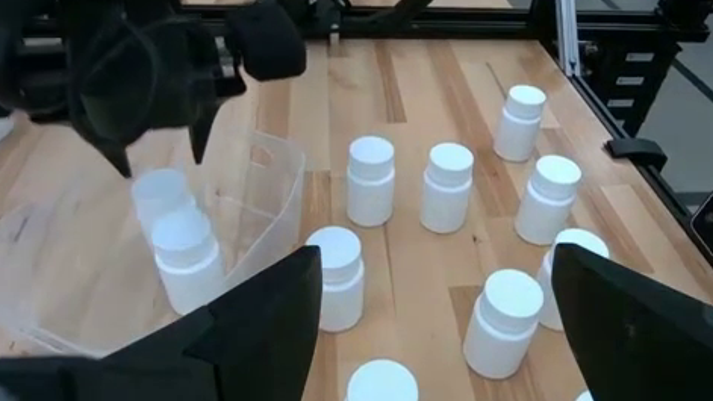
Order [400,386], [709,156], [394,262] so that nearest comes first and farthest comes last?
[400,386] < [394,262] < [709,156]

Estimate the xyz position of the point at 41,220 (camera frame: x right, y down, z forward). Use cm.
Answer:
(-26.2, 1.6, 43.2)

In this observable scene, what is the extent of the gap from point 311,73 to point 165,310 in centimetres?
36.8

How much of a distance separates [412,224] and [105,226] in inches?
10.14

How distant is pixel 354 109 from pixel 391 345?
30.5cm

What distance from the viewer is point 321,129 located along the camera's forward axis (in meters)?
0.536

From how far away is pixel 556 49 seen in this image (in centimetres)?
69.1

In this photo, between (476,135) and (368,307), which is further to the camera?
(476,135)

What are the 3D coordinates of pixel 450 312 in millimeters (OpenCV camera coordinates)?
(70, 83, 363)

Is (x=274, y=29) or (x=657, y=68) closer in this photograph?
(x=274, y=29)

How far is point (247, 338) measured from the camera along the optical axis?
68 mm

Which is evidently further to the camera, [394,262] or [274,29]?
[394,262]

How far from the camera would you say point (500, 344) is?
0.297 m

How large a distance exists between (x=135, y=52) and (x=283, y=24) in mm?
102

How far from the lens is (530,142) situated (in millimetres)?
483

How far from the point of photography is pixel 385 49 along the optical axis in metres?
0.691

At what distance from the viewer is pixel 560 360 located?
0.332 metres

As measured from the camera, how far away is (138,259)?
40.0 centimetres

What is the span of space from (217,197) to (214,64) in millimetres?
182

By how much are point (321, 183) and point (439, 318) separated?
0.176m

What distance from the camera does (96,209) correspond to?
0.441 meters

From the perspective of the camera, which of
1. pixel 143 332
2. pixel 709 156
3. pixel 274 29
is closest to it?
pixel 274 29

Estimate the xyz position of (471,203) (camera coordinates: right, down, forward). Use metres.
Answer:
(0.108, 0.003, 0.450)
